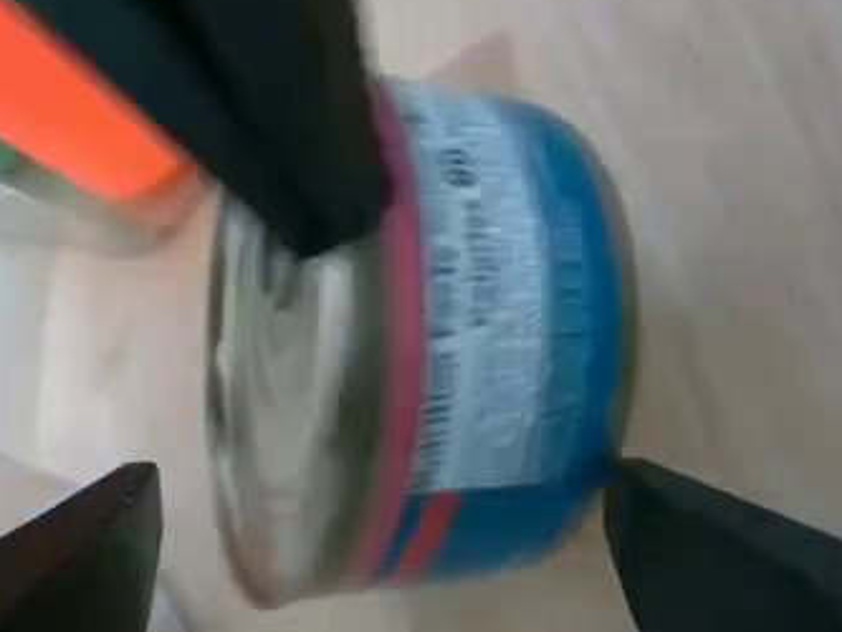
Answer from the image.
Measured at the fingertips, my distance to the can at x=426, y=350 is 0.9 in.
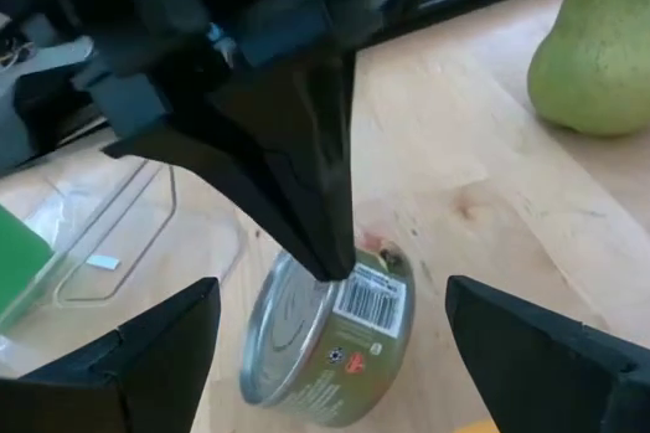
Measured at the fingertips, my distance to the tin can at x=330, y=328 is 1.0 in.
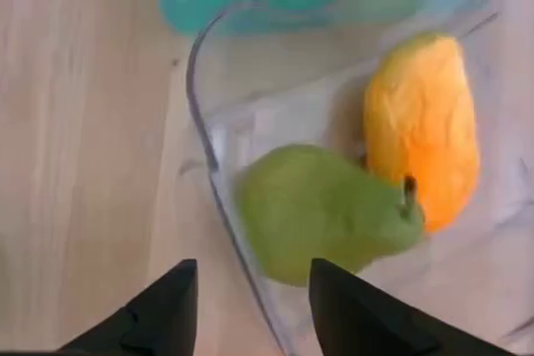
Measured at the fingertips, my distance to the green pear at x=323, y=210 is 3.2 in.
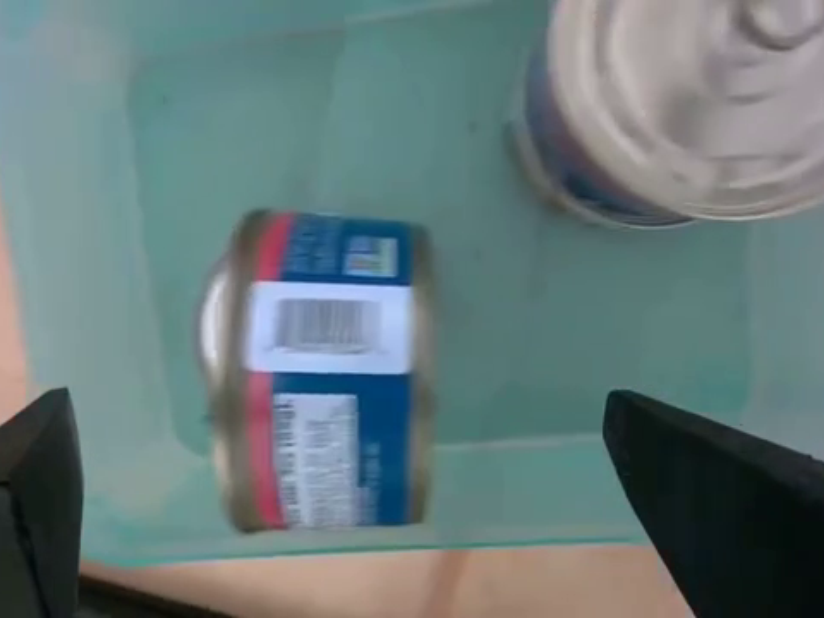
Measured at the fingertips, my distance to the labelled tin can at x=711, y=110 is 4.4 in.
